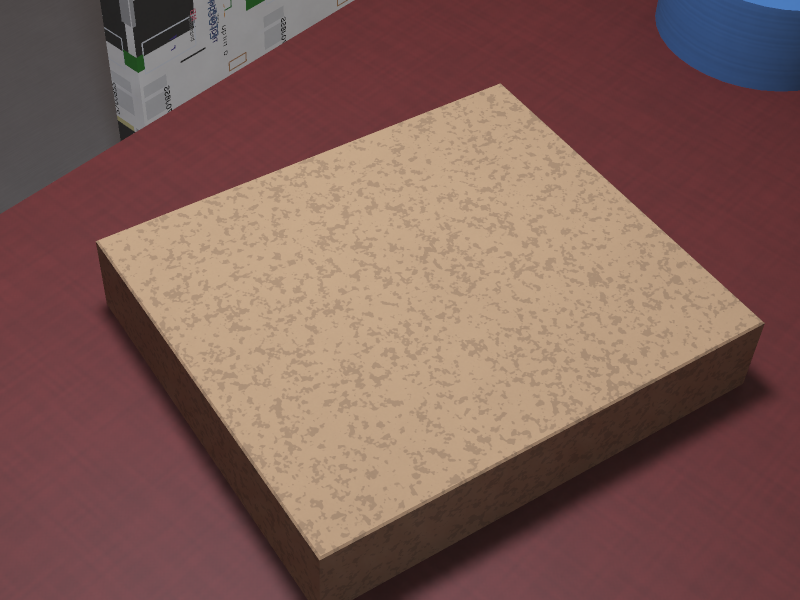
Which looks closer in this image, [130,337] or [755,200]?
[130,337]

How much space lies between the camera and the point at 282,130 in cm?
62.9

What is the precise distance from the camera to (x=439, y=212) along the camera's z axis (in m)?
0.539

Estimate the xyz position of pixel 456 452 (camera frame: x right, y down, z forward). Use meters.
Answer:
(0.019, 0.053, 0.457)

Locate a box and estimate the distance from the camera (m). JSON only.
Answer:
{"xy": [420, 334], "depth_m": 0.494}

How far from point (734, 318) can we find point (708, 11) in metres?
0.208

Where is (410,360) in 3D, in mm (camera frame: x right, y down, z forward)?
(4, 22, 485)

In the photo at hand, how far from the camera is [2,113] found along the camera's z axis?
6.293 feet

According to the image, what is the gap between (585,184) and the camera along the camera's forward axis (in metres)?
0.555

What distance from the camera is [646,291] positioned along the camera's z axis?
0.514 metres

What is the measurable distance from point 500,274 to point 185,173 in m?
0.170

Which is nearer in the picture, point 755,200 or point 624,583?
point 624,583

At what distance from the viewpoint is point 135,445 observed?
50.1cm

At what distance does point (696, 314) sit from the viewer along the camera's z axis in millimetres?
507

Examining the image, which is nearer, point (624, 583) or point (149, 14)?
point (624, 583)

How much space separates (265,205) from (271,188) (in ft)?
0.034

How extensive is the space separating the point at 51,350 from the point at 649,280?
23.9cm

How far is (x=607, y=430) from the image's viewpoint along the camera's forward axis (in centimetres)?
48.8
